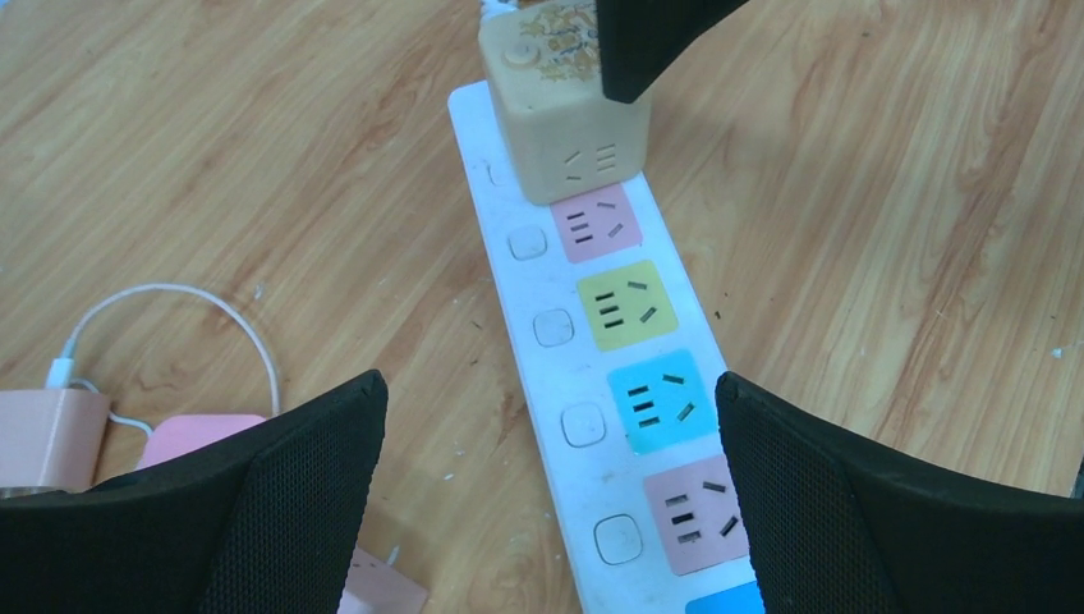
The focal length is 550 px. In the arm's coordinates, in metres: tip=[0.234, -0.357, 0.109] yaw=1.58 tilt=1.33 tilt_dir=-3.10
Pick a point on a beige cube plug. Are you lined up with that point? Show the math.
Beige cube plug: at (574, 133)
Spot straight below the gripper: (573, 437)
Offset right in the image ≈ 0.005 m
Offset up in the image ≈ 0.104 m
Image right, in the arm's axes = (cos(yaw), sin(yaw)) = (cos(1.58), sin(1.58)) = (-0.009, 1.000)
Image up, in the arm's axes = (-sin(yaw), cos(yaw)) = (-1.000, -0.009)
Move = offset right × image right + offset up × image up = 0.005 × (-0.009, 1.000) + 0.104 × (-1.000, -0.009) = (-0.104, 0.004) m
Target = tip + move = (0.234, -0.357) + (-0.104, 0.004) = (0.130, -0.353) m
Distance to move = √((-0.104)² + 0.004²) = 0.104 m
Lined up (within 0.02 m)? 0.104 ≥ 0.02, so no
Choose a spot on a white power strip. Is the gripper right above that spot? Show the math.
White power strip: at (619, 358)
Spot straight below the gripper: (573, 437)
Offset right in the image ≈ 0.018 m
Offset up in the image ≈ 0.031 m
Image right, in the arm's axes = (cos(yaw), sin(yaw)) = (cos(1.58), sin(1.58)) = (-0.009, 1.000)
Image up, in the arm's axes = (-sin(yaw), cos(yaw)) = (-1.000, -0.009)
Move = offset right × image right + offset up × image up = 0.018 × (-0.009, 1.000) + 0.031 × (-1.000, -0.009) = (-0.031, 0.018) m
Target = tip + move = (0.234, -0.357) + (-0.031, 0.018) = (0.203, -0.339) m
Distance to move = √((-0.031)² + 0.018²) = 0.036 m
Lined up (within 0.02 m)? 0.036 ≥ 0.02, so no
